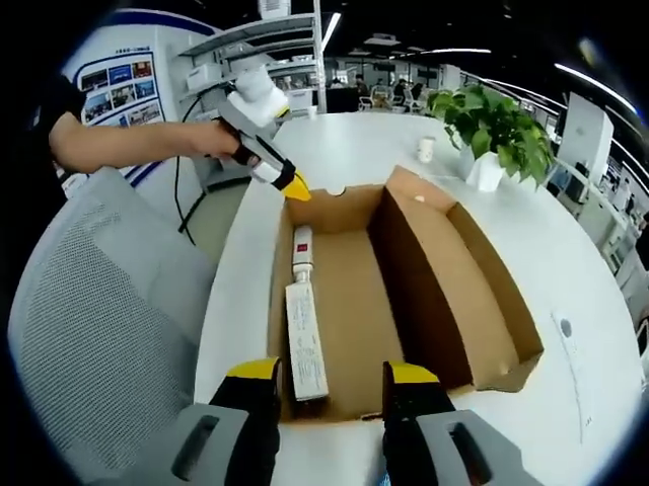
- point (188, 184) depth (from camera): 1780 millimeters.
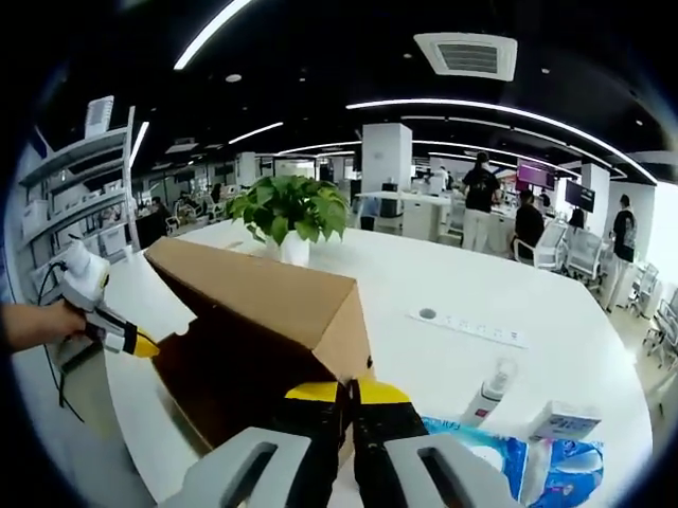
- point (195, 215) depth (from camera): 4370 millimeters.
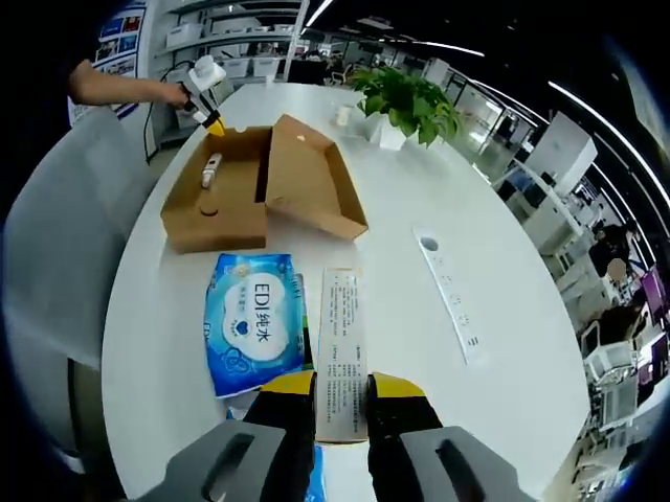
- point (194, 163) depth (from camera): 308 millimeters.
